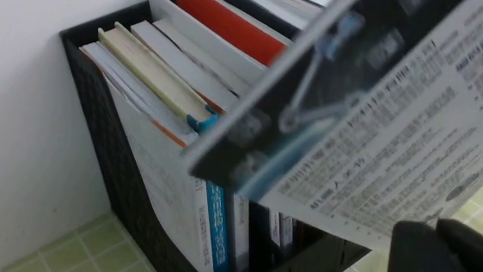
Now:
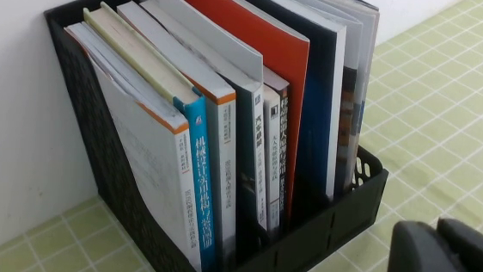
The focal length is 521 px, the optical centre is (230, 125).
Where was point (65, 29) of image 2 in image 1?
[80, 49]
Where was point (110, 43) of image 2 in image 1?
[124, 62]
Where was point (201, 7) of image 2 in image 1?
[213, 25]
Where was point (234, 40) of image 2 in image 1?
[246, 58]
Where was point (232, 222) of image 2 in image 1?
[245, 238]
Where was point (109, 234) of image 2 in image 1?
[122, 250]
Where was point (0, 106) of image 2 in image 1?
[16, 124]
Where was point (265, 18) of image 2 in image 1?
[276, 36]
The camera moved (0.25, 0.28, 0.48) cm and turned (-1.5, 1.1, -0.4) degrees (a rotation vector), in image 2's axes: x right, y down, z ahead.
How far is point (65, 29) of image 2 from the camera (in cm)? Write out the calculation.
In image 1: (80, 49)
Lens distortion: small
Without the rotation = (80, 49) rotated by (1.5, -1.1, 0.4) degrees = (69, 33)
Parallax in x = 69 - 65 = 4 px, too small to triangulate
Depth ~ 48.4 cm
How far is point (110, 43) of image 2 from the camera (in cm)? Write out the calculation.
In image 1: (124, 62)
Lens distortion: small
Without the rotation = (124, 62) rotated by (1.5, -1.1, 0.4) degrees = (114, 47)
Parallax in x = 114 - 110 = 4 px, too small to triangulate
Depth ~ 45.8 cm
